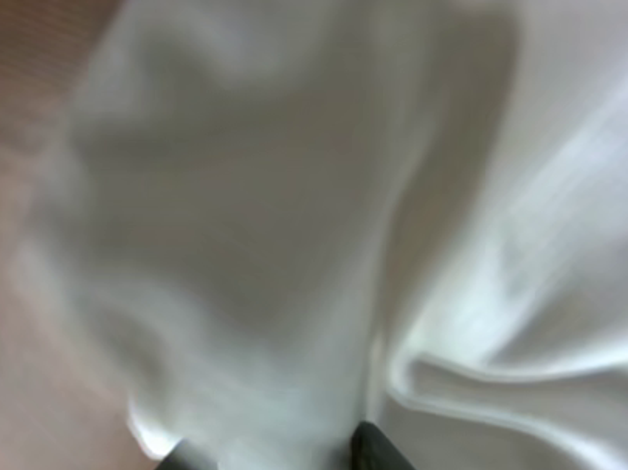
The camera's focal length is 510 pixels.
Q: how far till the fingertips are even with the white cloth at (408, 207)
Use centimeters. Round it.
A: 3 centimeters.
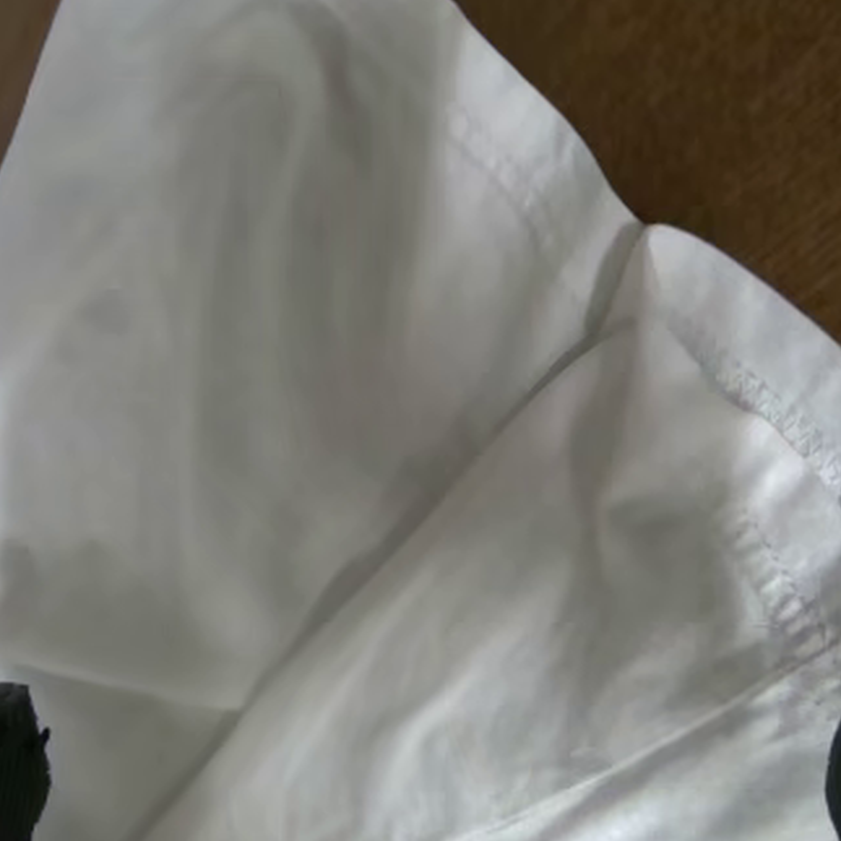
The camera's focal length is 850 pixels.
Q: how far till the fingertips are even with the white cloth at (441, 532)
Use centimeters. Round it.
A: 10 centimeters.
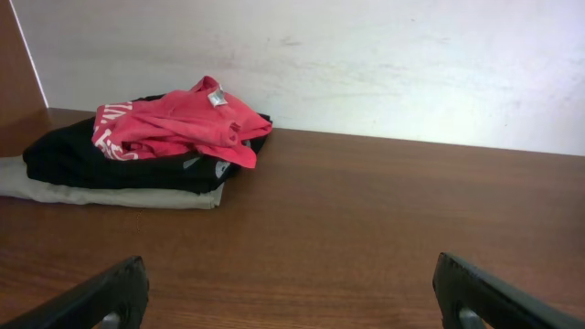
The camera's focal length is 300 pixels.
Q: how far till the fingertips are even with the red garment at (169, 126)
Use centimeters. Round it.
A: 31 centimeters.
